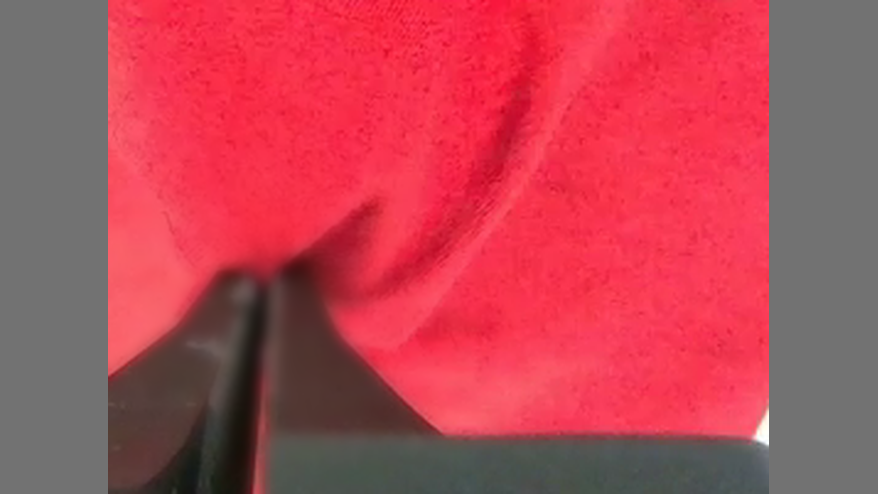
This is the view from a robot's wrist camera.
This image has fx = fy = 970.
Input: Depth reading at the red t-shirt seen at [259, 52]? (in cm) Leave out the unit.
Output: 14.3
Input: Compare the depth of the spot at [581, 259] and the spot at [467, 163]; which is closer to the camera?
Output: spot at [467, 163]
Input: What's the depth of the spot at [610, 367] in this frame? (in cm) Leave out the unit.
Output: 23.3
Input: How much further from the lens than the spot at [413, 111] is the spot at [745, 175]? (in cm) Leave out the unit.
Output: 6.4
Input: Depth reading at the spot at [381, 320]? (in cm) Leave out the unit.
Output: 16.6
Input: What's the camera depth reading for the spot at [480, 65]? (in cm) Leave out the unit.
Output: 15.7
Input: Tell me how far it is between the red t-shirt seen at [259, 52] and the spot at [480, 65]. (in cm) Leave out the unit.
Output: 3.6
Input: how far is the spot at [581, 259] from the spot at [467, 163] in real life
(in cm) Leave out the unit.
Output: 6.9
